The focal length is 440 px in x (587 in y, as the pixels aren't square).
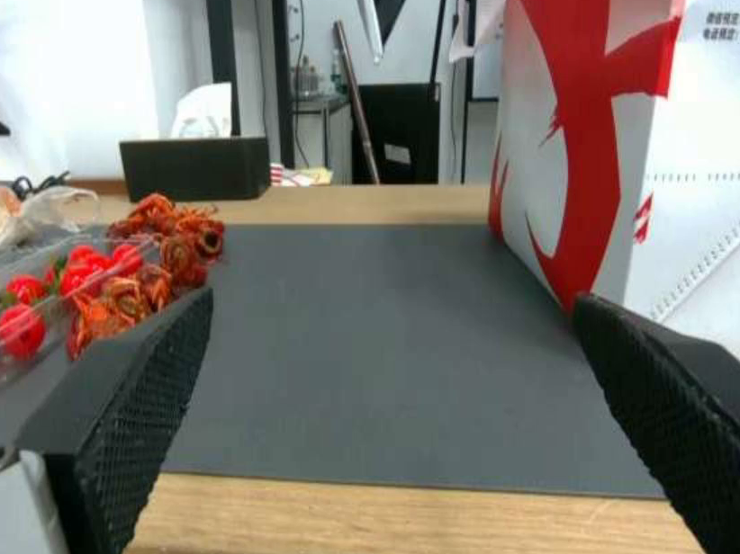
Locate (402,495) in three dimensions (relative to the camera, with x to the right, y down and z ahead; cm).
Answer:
(1.6, 8.1, 21.7)

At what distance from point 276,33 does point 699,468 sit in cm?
142.4

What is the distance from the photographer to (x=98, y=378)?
0.081 m

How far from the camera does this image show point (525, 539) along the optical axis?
0.638ft

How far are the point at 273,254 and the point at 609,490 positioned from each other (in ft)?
1.274

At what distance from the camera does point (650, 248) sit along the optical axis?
10.92 inches

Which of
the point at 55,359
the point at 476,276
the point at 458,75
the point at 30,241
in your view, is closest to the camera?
the point at 55,359

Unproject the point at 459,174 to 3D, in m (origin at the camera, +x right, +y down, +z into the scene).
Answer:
(0.537, -0.460, 2.670)

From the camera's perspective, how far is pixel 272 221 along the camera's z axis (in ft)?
2.069

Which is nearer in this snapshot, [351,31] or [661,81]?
[661,81]

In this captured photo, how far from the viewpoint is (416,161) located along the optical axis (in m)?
2.639

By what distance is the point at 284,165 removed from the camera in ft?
4.869

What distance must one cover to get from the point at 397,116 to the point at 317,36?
24.25 inches

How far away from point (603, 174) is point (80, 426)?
0.313 metres

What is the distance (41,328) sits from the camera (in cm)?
31.2

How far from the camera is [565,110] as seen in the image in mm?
330

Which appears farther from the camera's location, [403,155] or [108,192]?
[403,155]
